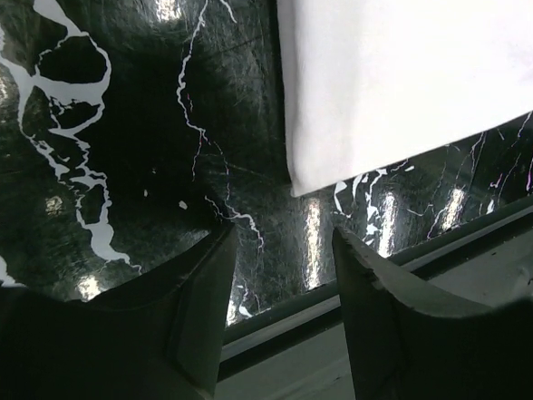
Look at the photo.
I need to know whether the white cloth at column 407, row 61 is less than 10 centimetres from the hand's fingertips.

Yes.

